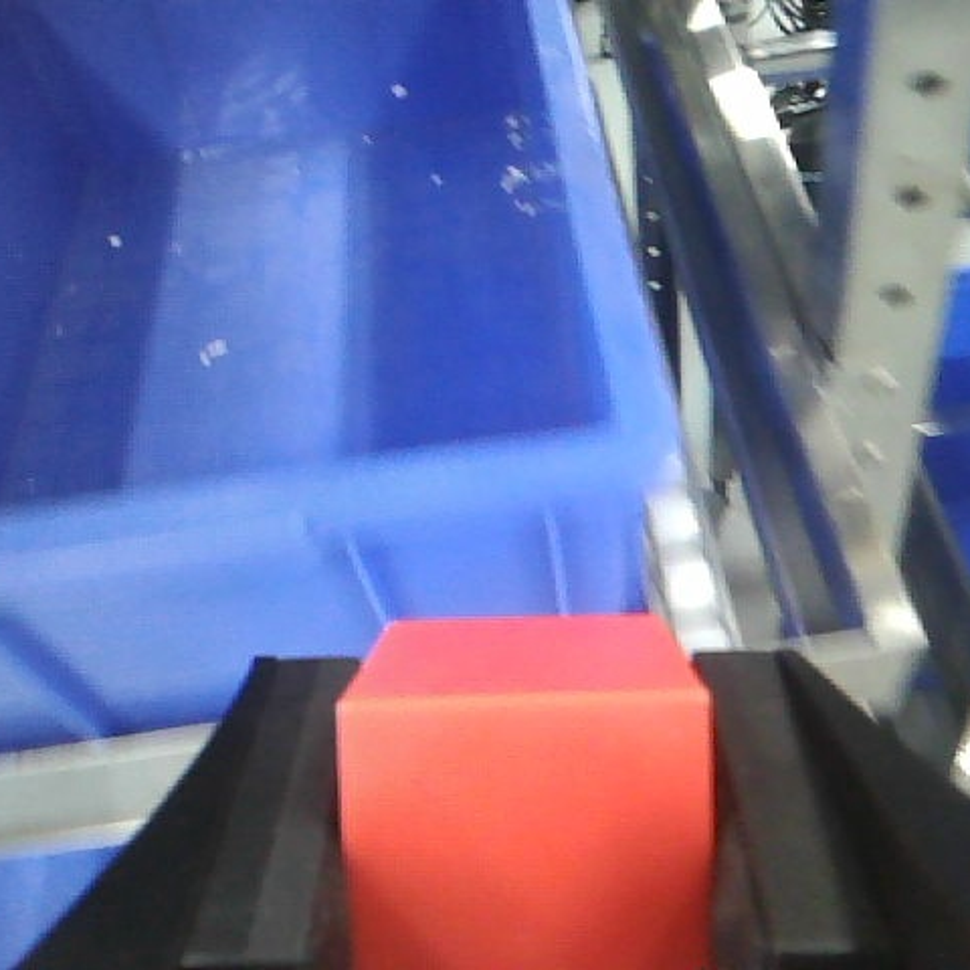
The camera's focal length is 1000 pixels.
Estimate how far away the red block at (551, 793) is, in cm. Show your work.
True size ~ 3.4 cm
Edges: (340, 793), (712, 793)
Apparent size = 712 - 340 = 372 px
Depth = focal length * true size / apparent size = 1000 * 3.4 / 372 = 9.1 cm
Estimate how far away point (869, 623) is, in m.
0.48
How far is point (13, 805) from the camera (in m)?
0.45
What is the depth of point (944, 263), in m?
0.45
